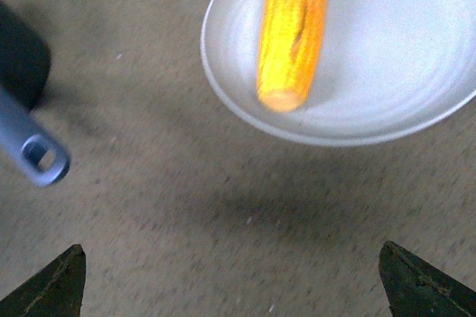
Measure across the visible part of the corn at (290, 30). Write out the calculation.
Physical span ≈ 4.4 cm
Edge pixels: (262, 27), (321, 35)
Span in the image = √((321 - 262)² + (35 - 27)²) = 60 px
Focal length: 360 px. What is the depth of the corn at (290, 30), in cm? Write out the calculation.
Distance = focal length · physical span / span in the image = 360 · 4.4 / 60 = 26.4 cm
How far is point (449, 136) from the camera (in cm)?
24.5
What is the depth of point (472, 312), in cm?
7.1
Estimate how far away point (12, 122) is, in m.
0.251
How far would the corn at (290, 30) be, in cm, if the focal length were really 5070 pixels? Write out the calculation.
Distance = focal length · physical span / span in the image = 5070 · 4.4 / 60 = 371.8 cm
